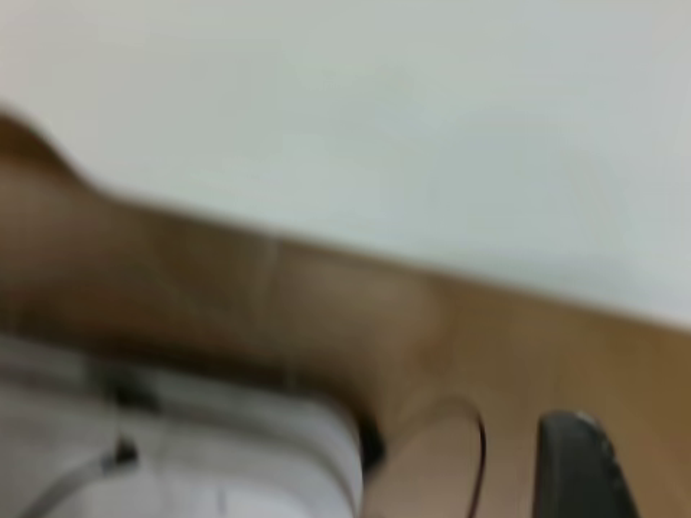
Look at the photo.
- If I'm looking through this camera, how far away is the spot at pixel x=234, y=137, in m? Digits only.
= 0.401
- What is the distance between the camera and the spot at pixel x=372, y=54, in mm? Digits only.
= 396
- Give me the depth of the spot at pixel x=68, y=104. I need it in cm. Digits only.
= 40.3
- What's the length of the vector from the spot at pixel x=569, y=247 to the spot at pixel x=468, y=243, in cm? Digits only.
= 4.6
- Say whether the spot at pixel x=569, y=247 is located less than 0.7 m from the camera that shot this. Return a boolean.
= true
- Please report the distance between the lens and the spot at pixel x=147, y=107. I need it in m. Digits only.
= 0.402
